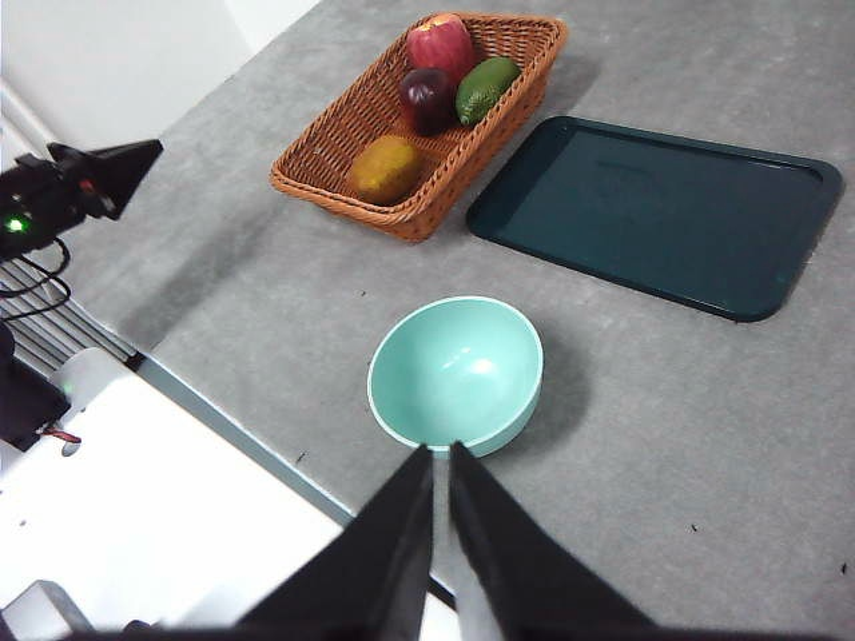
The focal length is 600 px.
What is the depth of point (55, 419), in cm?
54.2
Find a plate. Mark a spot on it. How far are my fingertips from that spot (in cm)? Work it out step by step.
Where the fingertips would meet: at (443, 463), depth ≈ 12.3 cm
Plate: at (655, 215), depth ≈ 49.3 cm
Forward = object depth − fingertip depth = 49.3 − 12.3 = 37.0 cm
Right of the fingertips ≈ 17.6 cm
Down from the fingertips ≈ -11.4 cm
Straight-line distance = √(forward² + right² + down²) = √(37.0² + 17.6² + (-11.4)²) = 42.5 cm
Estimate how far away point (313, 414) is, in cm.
47.7
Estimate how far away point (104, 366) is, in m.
0.575
